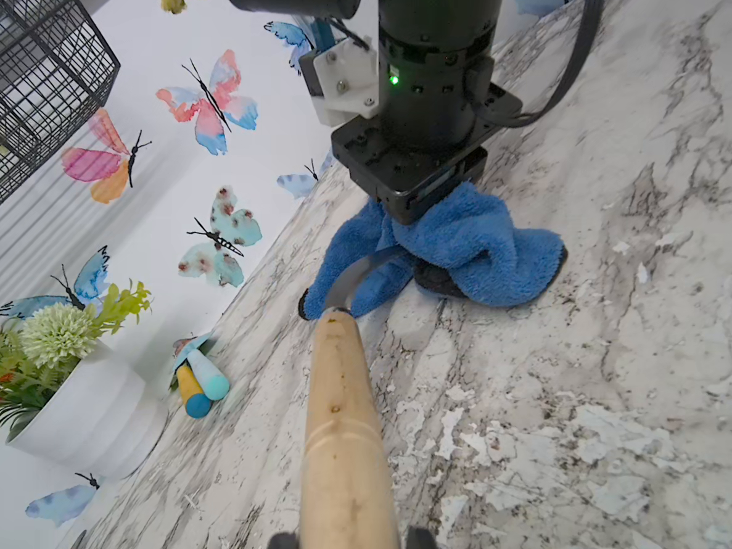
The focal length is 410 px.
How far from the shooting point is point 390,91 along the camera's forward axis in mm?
206

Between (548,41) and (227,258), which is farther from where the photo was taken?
(227,258)

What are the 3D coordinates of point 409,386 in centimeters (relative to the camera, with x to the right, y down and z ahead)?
(2.6, 6.4, 25.0)

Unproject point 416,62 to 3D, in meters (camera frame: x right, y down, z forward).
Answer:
(0.020, -0.082, 0.186)

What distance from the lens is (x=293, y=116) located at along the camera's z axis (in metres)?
0.708

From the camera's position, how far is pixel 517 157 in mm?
346

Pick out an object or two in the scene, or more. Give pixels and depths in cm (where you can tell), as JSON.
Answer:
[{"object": "grey blade", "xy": [351, 276]}, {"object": "blue rag", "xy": [467, 245], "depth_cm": 22.7}]

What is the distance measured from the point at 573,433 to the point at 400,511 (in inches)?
3.40

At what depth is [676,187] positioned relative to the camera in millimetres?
231

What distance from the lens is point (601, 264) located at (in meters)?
0.226

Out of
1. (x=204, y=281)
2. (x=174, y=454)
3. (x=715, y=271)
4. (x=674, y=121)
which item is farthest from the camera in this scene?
(x=204, y=281)

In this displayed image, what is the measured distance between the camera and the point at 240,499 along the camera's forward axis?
275 mm

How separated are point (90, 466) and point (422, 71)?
0.445 meters

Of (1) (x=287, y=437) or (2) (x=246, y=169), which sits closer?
(1) (x=287, y=437)

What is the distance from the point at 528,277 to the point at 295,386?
191 millimetres

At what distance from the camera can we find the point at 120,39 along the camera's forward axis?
0.555m

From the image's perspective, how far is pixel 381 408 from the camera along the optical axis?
252 mm

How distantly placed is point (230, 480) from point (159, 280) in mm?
356
